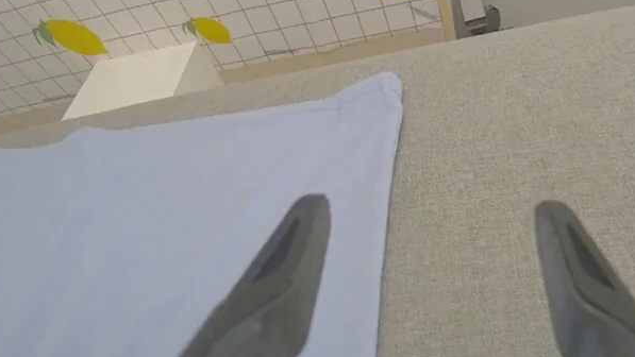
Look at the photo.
Question: In this picture, how far from the camera is point (4, 162)?
Answer: 51.6cm.

Question: Let me know the depth of point (431, 211).
Answer: 30.8cm.

Question: Please estimate how far point (26, 28) lies from point (39, 112).
Answer: 22.5cm.

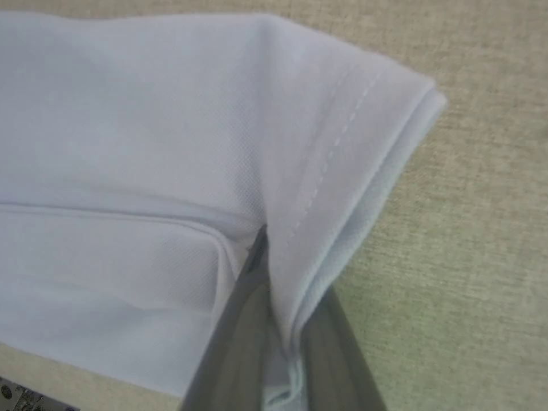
Question: In this picture, how far from the camera is point (439, 16)?
Answer: 7.7cm.

Question: Let me know the depth of point (32, 353).
Answer: 13.6cm.

Question: Please estimate how far point (416, 359) lies from point (457, 272).
Answer: 3.4cm.

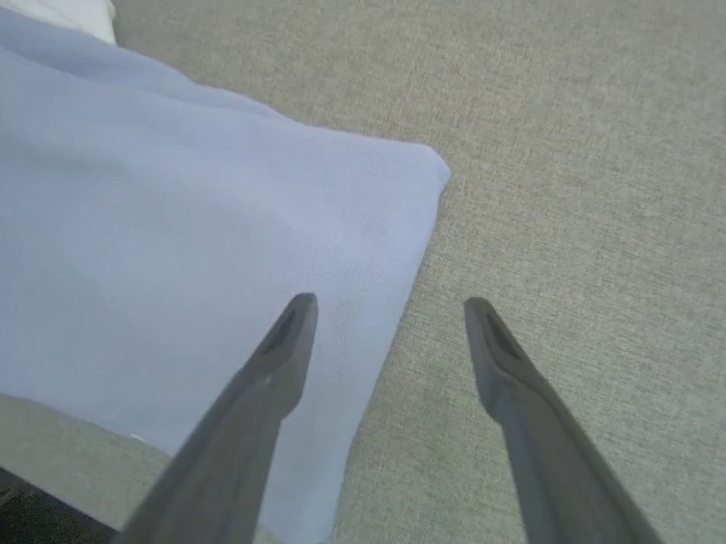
Question: In this picture, how far from the camera is the blue cloth near (119, 227)?
Answer: 15.4cm.

Question: Let me know the depth of point (606, 176).
Answer: 15.3cm.

Question: Please estimate how far the blue cloth near (119, 227) lies from point (169, 119).
Answer: 5.0cm.

